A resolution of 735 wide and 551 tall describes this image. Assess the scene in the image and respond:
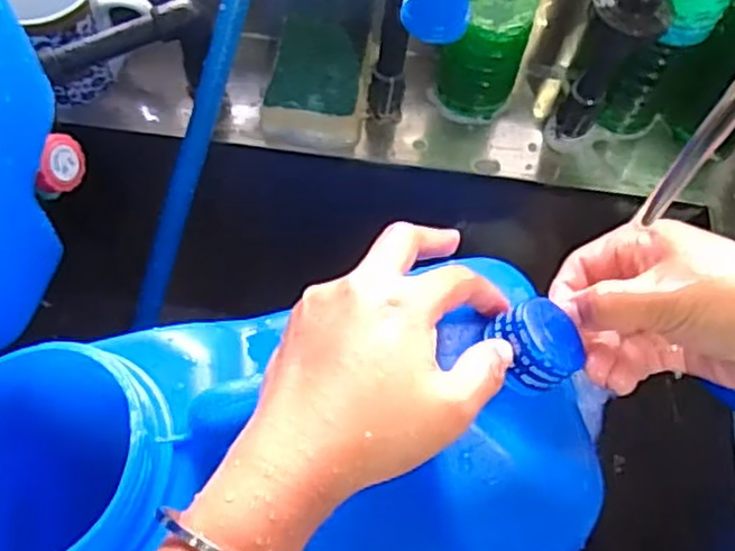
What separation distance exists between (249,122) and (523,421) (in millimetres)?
371

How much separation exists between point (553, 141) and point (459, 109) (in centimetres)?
8.0

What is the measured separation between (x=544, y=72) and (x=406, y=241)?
1.170ft

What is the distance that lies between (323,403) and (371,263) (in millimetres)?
72

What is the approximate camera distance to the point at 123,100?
0.598m

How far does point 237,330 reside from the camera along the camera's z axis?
0.430 metres

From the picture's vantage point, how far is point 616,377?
1.149 ft

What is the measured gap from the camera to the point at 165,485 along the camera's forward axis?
0.361 meters

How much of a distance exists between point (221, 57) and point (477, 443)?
35.7 cm

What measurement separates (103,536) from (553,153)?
0.446 meters

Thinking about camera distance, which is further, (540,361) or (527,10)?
(527,10)

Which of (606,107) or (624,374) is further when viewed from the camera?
(606,107)

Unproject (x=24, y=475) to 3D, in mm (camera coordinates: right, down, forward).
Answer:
(-209, 121, 459)

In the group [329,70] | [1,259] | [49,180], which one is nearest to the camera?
[1,259]

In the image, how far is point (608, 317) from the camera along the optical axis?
1.125 ft

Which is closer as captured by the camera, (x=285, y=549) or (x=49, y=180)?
(x=285, y=549)

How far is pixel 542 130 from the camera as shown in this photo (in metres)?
0.614

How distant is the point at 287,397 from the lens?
29.8cm

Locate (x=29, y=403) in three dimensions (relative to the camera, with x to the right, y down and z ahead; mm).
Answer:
(-212, 80, 471)

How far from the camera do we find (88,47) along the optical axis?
51.3 cm

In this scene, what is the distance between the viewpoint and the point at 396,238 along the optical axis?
1.143 feet

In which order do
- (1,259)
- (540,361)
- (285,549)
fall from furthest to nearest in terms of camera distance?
(1,259) > (540,361) > (285,549)

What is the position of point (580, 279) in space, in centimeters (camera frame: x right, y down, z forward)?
(10.5, 0.2, 37.3)
